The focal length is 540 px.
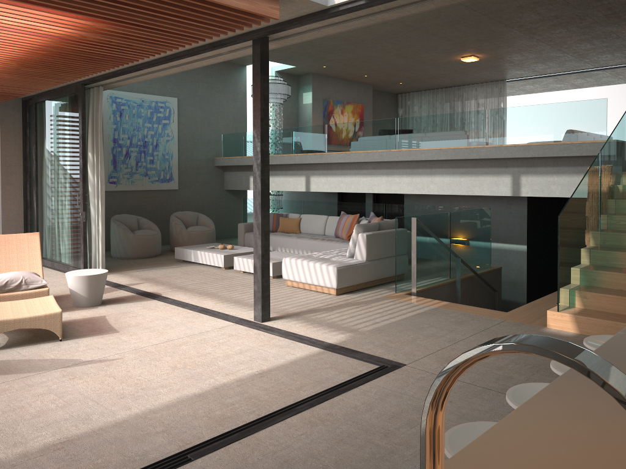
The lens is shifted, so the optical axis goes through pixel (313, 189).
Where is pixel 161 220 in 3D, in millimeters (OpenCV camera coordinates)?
(-3341, 681, 11879)

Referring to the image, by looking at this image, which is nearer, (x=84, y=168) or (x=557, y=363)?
(x=557, y=363)

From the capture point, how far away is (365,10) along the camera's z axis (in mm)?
4692

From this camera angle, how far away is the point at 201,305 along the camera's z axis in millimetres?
6346

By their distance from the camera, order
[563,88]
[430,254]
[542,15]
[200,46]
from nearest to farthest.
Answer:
[200,46], [430,254], [542,15], [563,88]

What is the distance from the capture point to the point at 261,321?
18.2ft

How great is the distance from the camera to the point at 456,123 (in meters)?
8.71

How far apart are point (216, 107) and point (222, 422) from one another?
33.8ft

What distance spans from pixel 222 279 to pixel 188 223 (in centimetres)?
351

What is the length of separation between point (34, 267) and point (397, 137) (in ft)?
24.8

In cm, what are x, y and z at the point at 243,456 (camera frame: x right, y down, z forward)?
(-37, 144, 290)

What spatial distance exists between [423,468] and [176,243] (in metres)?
10.6

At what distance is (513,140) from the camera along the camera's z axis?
318 inches

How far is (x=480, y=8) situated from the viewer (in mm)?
9015

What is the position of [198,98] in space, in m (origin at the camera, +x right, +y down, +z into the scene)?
(-2.65, -2.12, 12.55)

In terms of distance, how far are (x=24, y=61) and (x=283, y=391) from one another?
452 cm

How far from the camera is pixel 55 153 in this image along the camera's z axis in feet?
28.9

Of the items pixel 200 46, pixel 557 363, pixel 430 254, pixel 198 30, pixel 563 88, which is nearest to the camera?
pixel 557 363

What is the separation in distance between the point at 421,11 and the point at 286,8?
3.88 ft

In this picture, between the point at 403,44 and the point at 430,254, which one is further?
the point at 403,44

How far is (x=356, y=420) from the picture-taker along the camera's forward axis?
10.9ft

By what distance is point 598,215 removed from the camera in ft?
20.2

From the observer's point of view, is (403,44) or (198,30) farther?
(403,44)
